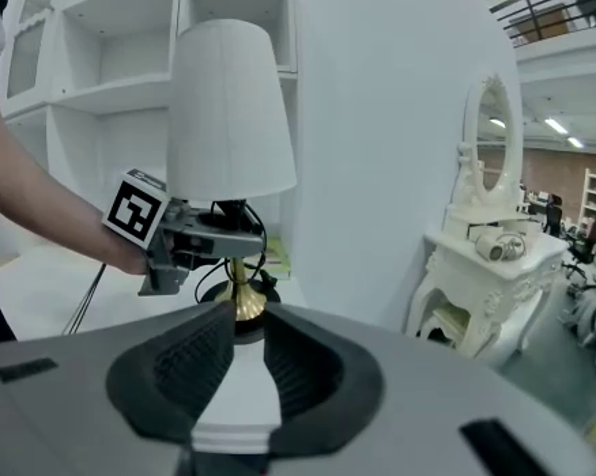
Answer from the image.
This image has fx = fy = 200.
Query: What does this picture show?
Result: A wide-angle gripper view shows a table lamp with a white shade on a white surface, a person's arm with another gripper beside it, white shelving behind, and an ornate white vanity with an oval mirror to the right.
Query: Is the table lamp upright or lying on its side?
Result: The table lamp is upright.
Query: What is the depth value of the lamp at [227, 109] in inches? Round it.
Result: 6 inches
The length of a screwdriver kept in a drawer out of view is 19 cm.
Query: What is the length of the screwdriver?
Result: 19 cm
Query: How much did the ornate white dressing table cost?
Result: The photo doesn't show its price, so I can't tell.
